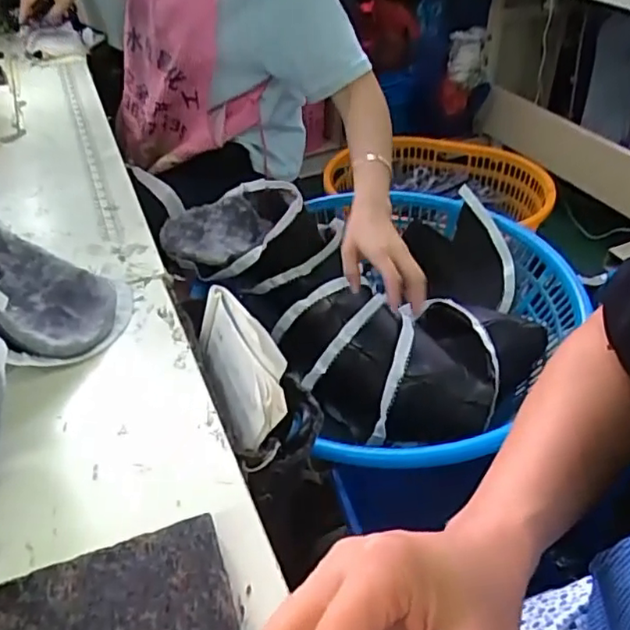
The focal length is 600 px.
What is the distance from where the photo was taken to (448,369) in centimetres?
73.6

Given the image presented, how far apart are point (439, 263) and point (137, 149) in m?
0.524

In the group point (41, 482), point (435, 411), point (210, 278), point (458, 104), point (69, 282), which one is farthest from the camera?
point (458, 104)

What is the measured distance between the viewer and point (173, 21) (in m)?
0.833

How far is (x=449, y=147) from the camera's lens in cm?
170.8

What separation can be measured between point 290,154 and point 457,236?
1.045 feet

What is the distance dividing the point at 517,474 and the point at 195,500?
0.211 m

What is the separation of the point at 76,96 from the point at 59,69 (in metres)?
0.114

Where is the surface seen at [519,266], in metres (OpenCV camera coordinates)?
(0.311, -0.074, 0.909)

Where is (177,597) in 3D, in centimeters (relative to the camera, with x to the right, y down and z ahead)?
(-7.7, 15.8, 33.7)

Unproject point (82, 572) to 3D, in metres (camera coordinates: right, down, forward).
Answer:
(-0.135, 0.149, 0.350)

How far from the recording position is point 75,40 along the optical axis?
1.103m

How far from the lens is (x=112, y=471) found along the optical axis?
42.8cm

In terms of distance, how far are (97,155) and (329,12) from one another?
35.9cm

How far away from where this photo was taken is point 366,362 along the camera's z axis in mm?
746

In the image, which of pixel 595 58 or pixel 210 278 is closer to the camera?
pixel 210 278

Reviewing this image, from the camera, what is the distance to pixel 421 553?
241 mm

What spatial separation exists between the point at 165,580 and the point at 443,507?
23.21 inches

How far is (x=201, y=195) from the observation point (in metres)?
0.933

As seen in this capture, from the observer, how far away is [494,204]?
5.378 ft

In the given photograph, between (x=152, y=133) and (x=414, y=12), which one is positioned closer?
(x=152, y=133)

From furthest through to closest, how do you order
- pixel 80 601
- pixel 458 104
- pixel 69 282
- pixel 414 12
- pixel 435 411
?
pixel 458 104 > pixel 414 12 > pixel 435 411 > pixel 69 282 > pixel 80 601

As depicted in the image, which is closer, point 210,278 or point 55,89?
point 210,278
